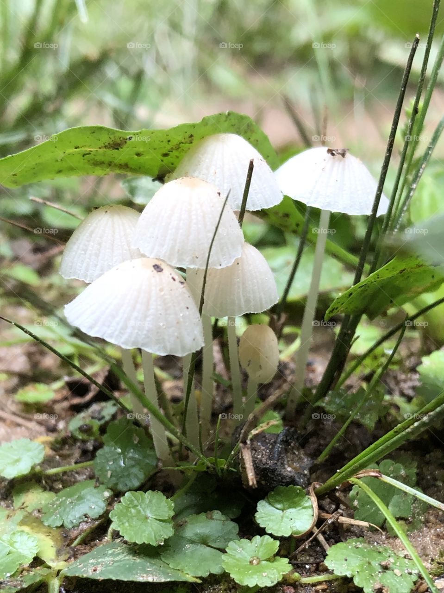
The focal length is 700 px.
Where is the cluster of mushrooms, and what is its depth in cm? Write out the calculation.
Pixel: (176, 266)
Edges: (121, 359), (321, 148)
Span in the image = √((321 − 121)² + (359 − 148)²) = 291 px
Actual span ≈ 3.7 cm
Distance from the camera = focal length × actual span / span in the image = 700 × 3.7 / 291 = 8.9 cm
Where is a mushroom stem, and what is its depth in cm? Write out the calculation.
Pixel: (308, 317)
Edges: (289, 418), (326, 210)
Span in the image = √((326 − 289)² + (418 − 210)²) = 211 px
Actual span ≈ 3.2 cm
Distance from the camera = focal length × actual span / span in the image = 700 × 3.2 / 211 = 10.6 cm
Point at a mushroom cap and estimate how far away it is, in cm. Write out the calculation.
Pixel: (139, 309)
Edges: (75, 298), (201, 322)
Span in the image = √((201 − 75)² + (322 − 298)²) = 128 px
Actual span ≈ 1.5 cm
Distance from the camera = focal length × actual span / span in the image = 700 × 1.5 / 128 = 8.2 cm
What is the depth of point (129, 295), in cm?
8.0
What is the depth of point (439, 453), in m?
0.102
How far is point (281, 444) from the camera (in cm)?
9.5
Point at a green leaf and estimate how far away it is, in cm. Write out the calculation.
Pixel: (126, 565)
Edges: (65, 569), (196, 579)
Span in the image = √((196 − 65)² + (579 − 569)²) = 131 px
Actual span ≈ 1.6 cm
Distance from the camera = focal length × actual span / span in the image = 700 × 1.6 / 131 = 8.5 cm
